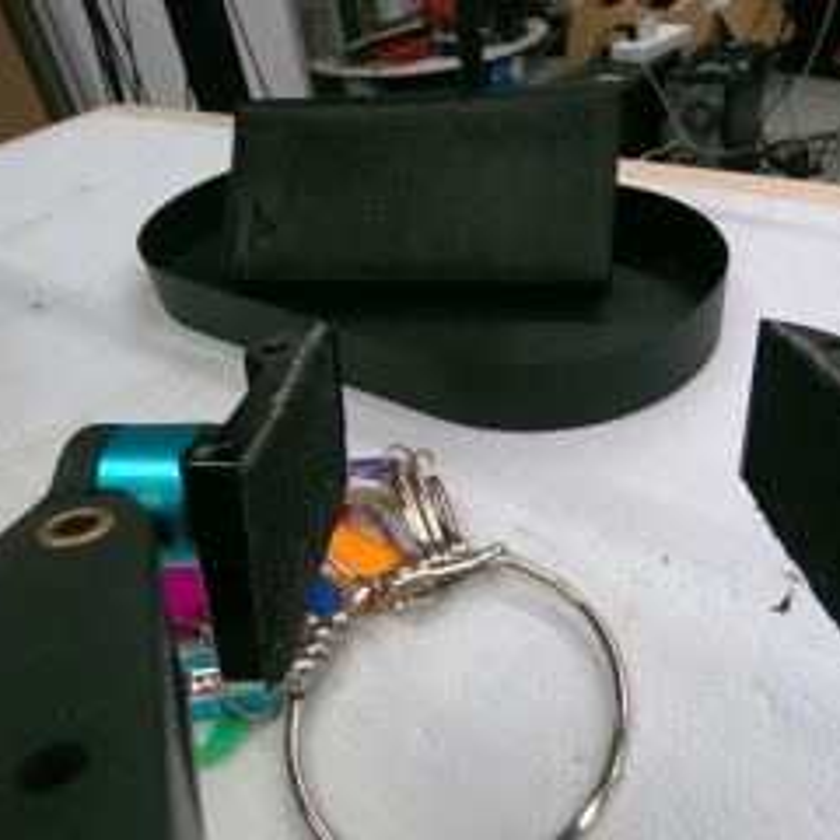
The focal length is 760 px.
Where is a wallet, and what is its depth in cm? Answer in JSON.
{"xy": [411, 194], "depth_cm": 34.4}
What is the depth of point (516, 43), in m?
2.976
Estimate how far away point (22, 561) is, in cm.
6.6
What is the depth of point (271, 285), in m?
0.367
